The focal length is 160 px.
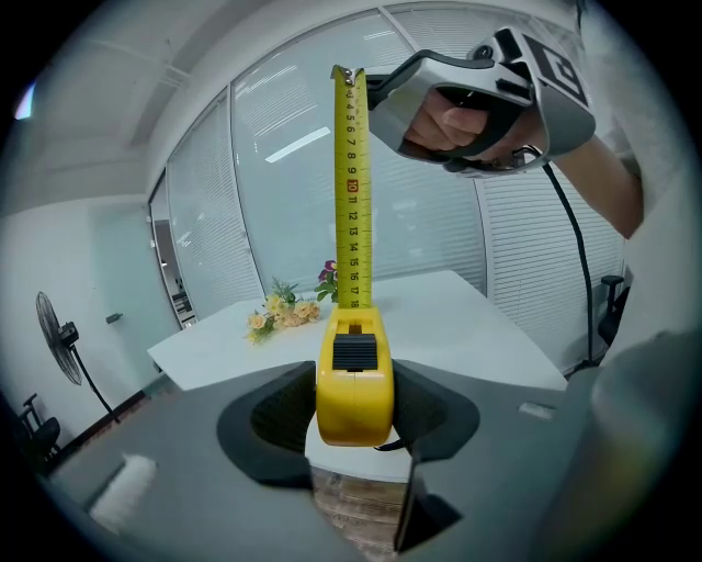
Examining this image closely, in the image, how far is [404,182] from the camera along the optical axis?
55.7 centimetres

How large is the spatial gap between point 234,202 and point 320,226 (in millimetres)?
584

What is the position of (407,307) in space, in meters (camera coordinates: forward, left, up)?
(0.390, -0.138, -0.067)

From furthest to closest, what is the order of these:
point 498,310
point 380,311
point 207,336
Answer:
point 207,336
point 380,311
point 498,310

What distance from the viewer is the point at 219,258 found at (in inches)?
36.47

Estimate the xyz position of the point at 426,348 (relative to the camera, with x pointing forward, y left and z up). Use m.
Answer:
(0.242, -0.121, -0.110)

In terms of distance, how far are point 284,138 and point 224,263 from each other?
0.823 m

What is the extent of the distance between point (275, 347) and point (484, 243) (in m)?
0.767

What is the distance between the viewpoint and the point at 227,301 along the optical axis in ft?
3.307

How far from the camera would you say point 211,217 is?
0.869 metres

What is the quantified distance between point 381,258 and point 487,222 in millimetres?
441

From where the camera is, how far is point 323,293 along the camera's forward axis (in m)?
0.336

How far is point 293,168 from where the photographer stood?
0.652 meters

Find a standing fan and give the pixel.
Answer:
(57,353)

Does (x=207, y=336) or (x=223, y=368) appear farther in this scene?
(x=207, y=336)

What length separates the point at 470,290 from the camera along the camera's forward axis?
383 millimetres

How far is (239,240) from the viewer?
0.835 meters

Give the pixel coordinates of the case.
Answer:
[354,378]

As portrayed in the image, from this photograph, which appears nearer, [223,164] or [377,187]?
[377,187]
